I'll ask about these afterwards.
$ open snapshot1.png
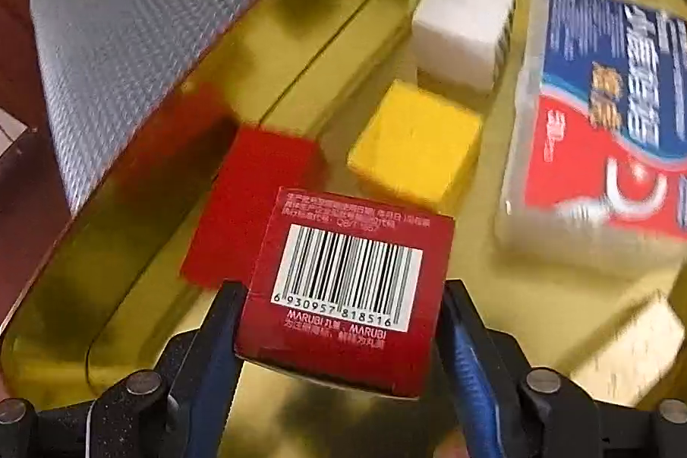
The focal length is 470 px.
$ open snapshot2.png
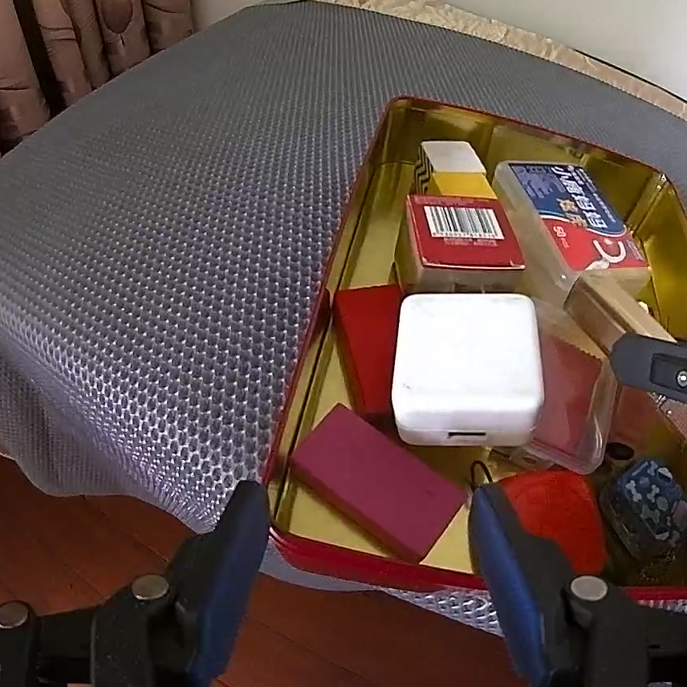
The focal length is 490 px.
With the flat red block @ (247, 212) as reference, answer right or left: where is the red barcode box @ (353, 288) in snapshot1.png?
Right.
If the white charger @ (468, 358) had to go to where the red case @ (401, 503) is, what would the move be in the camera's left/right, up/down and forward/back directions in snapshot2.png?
Left: 2 centimeters, then down: 5 centimeters, then forward: 0 centimeters.
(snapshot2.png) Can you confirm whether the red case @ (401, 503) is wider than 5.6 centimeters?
Nope.
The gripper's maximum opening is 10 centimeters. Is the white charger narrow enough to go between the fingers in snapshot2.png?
Yep.
